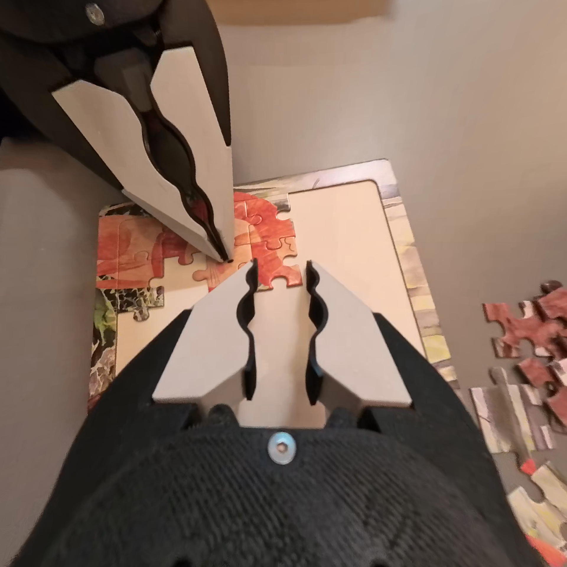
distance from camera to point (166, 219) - 13.1 cm
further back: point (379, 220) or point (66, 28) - point (379, 220)
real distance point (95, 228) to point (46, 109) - 9.4 cm
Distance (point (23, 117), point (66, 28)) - 18.6 cm
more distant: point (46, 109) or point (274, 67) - point (274, 67)
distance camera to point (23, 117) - 20.4 cm
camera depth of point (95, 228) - 17.6 cm
